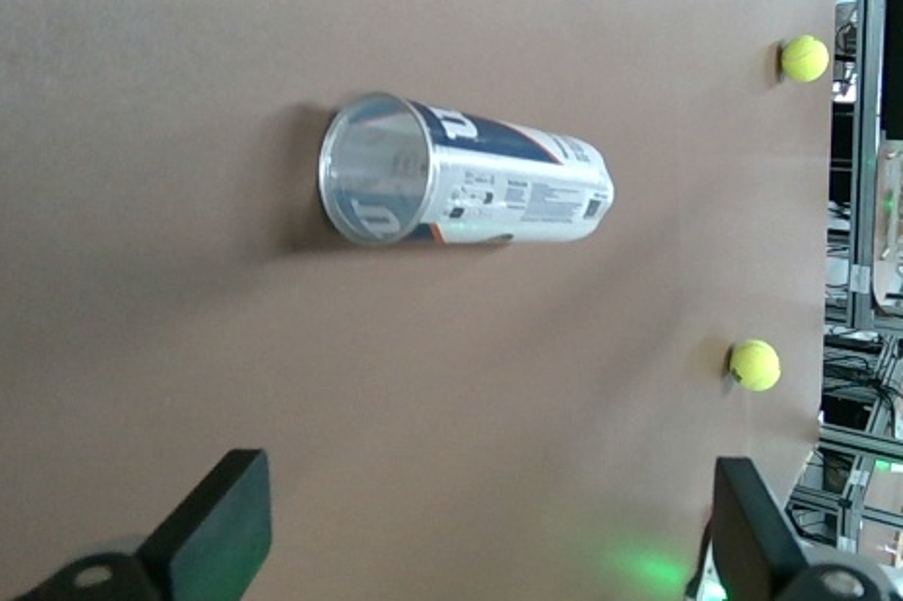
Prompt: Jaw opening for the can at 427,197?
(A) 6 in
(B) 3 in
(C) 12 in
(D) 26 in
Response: B

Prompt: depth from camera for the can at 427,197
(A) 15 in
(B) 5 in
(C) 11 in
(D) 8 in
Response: A

